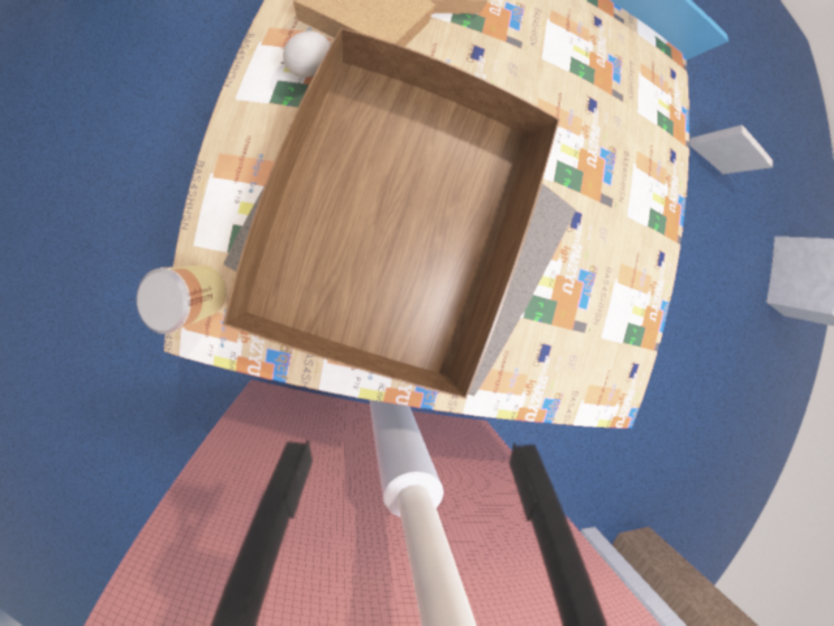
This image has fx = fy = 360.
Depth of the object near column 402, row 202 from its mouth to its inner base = 8 cm
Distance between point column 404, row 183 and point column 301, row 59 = 21 cm
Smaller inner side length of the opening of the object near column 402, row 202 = 28 cm
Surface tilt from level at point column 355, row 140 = 0°
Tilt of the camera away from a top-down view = 13°
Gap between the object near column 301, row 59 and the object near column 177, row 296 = 27 cm
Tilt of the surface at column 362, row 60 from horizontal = 89°
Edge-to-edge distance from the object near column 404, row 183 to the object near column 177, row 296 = 3 cm
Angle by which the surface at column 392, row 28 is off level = 0°
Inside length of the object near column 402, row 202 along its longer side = 36 cm
